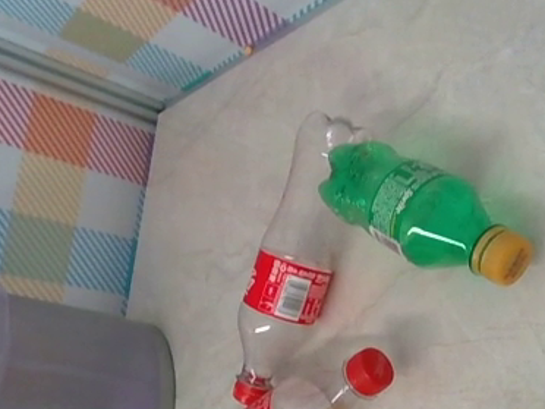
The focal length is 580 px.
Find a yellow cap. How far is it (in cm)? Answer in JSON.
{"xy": [501, 257], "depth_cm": 31.6}
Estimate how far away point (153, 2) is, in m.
0.640
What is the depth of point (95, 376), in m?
0.607
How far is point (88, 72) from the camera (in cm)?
81.7
